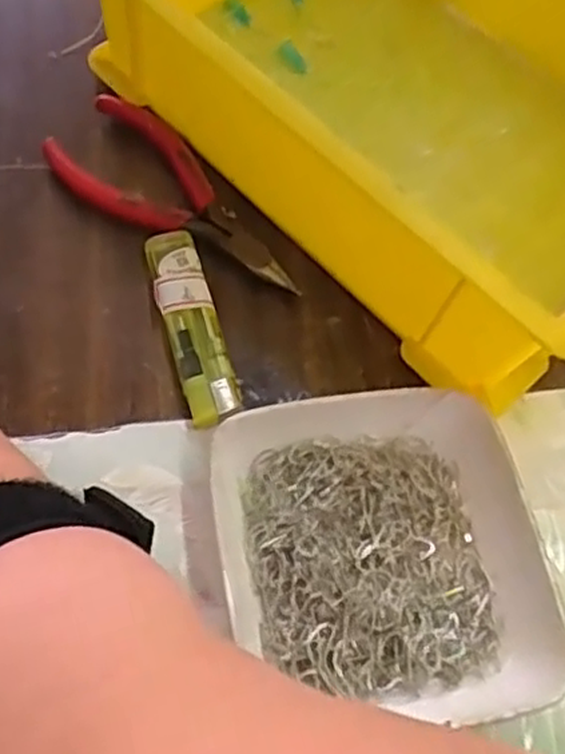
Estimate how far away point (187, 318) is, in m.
0.287
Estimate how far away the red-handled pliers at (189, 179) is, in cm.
32.3
